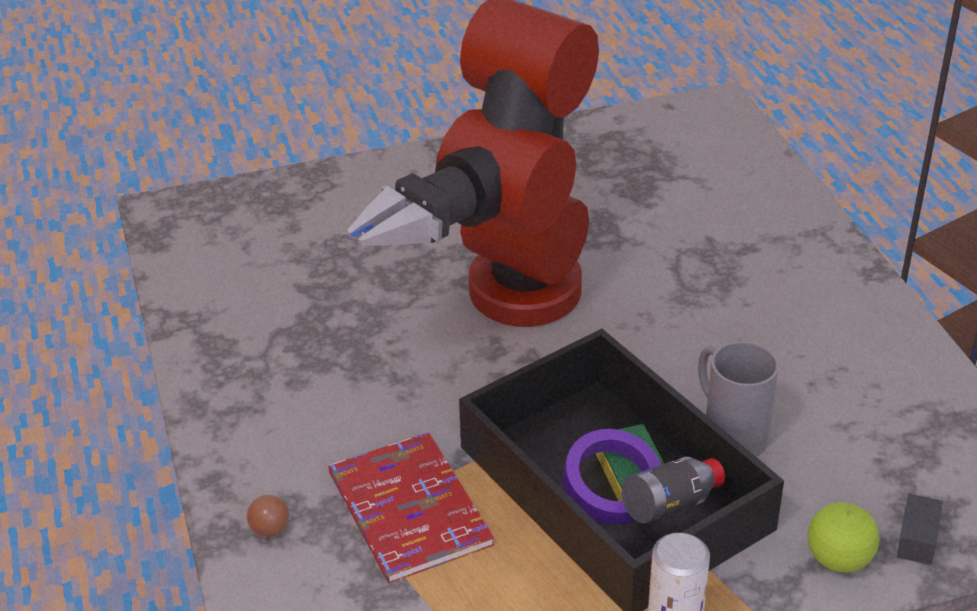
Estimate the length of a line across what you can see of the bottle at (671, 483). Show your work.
Actual size ~ 4.9 cm
Edges: (665, 463), (681, 510)
Apparent size = sqrt((681 - 665)**2 + (510 - 463)**2) = 50 px
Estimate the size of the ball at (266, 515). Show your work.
Actual size ~ 4.4 cm
Edges: (246, 515), (288, 515)
Apparent size = 288 - 246 = 42 px
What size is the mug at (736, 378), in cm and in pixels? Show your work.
Actual size ~ 10.3 cm
Edges: (729, 434), (741, 341)
Apparent size = sqrt((741 - 729)**2 + (434 - 341)**2) = 94 px
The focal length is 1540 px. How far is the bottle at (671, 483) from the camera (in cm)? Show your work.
Distance = focal length * actual size / apparent size = 1540 * 4.9 / 50 = 150.9 cm
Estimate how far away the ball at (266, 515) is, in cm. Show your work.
Distance = focal length * actual size / apparent size = 1540 * 4.4 / 42 = 161.3 cm
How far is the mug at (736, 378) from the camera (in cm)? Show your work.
Distance = focal length * actual size / apparent size = 1540 * 10.3 / 94 = 168.7 cm
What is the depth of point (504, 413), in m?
1.736
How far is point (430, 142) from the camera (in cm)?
221.4
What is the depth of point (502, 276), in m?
1.893
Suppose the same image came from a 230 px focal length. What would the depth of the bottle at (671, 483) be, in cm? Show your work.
Distance = focal length * actual size / apparent size = 230 * 4.9 / 50 = 22.5 cm
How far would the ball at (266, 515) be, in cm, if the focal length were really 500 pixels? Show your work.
Distance = focal length * actual size / apparent size = 500 * 4.4 / 42 = 52.4 cm
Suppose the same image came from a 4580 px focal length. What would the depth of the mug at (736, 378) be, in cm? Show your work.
Distance = focal length * actual size / apparent size = 4580 * 10.3 / 94 = 501.9 cm
